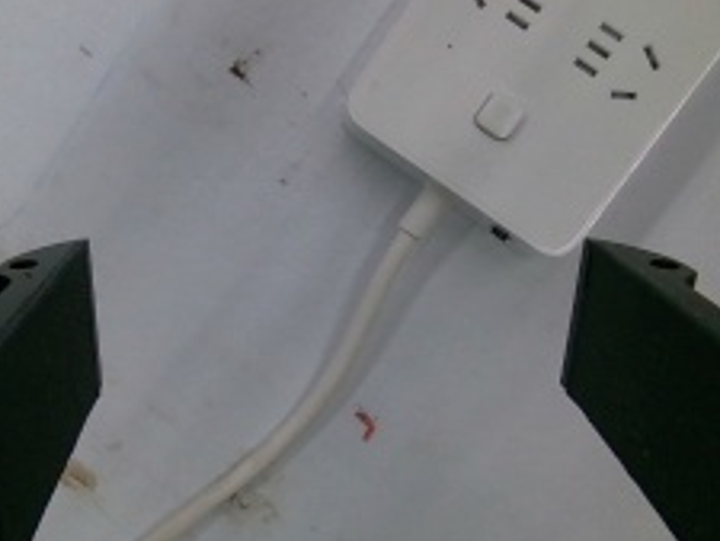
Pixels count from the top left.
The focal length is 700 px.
- The point at (507, 120) and the point at (283, 308): distance in inches?
- 3.9 inches
- How far is the point at (8, 363) from where the picture was taken in inches?
- 3.0 inches
- I'd like the distance from the camera to the point at (507, 120). [inches]
- 8.7 inches
- The point at (123, 216) is how far from the camera in inches?
- 9.8 inches
- So how far away from us is the point at (216, 344) in this picture in inches?
- 9.9 inches
